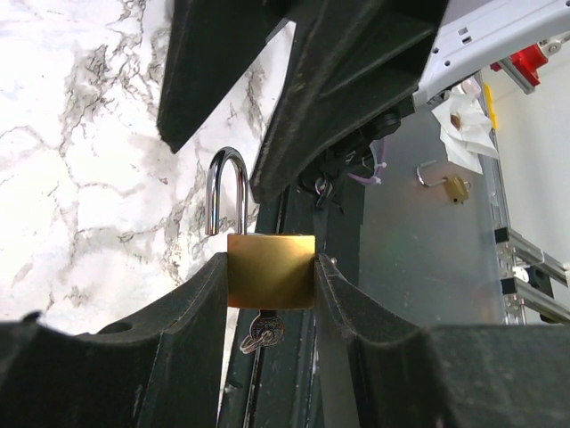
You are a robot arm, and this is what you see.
- the spot at (x=184, y=216) range from camera: 34.8cm.
- the spot at (x=517, y=131) distance to camera: 253.4cm.
- depth at the spot at (x=62, y=167): 29.7cm.
- the spot at (x=517, y=131) / the spot at (x=130, y=132) distance: 291.5cm.
- the spot at (x=95, y=208) observed depth: 30.2cm.
- camera range to the spot at (x=162, y=147): 35.7cm.
- line length the spot at (x=95, y=208) to the spot at (x=162, y=147): 9.3cm.
- range to the spot at (x=130, y=132): 34.1cm.
